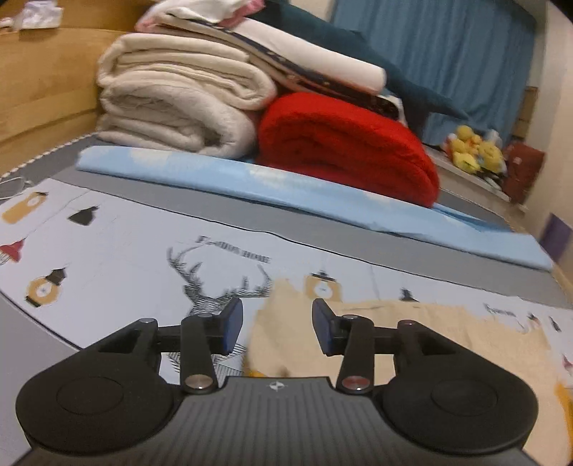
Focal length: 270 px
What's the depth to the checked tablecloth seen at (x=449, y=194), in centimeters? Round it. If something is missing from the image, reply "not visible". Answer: not visible
checking depth order, point (x=59, y=219) or point (x=172, y=302) nearer the camera? Answer: point (x=172, y=302)
What's the depth to point (x=124, y=98), in centimeters? Round it. Answer: 64 centimeters
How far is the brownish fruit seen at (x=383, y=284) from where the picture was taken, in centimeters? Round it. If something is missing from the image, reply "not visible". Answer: not visible
Depth of the pale blue folded cover seen at (x=287, y=190) from the viewer, in centimeters? Round it. If something is missing from the image, reply "not visible". Answer: 63 centimeters
